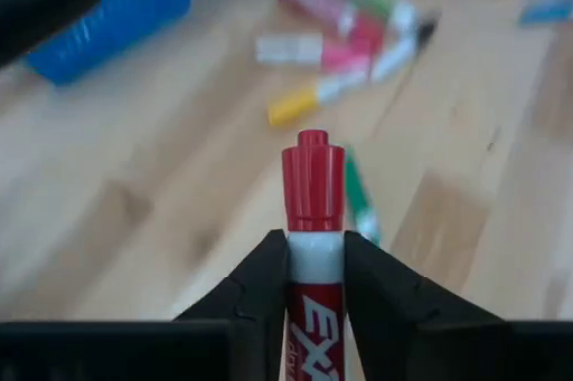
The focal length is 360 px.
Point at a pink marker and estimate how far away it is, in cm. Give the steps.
Position in the image: (307, 49)
Opposite edges: (256, 44), (369, 59)
Apparent span = sqrt((369 - 256)^2 + (59 - 44)^2) = 114 px
Actual span ≈ 9.0 cm
Depth = focal length * actual span / apparent span = 360 * 9.0 / 114 = 28.4 cm
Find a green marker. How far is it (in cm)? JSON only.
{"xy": [364, 217], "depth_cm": 22.3}
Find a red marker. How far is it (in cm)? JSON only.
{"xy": [315, 160], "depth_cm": 9.3}
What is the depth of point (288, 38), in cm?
29.3
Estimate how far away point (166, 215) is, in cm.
21.9
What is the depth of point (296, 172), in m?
0.10
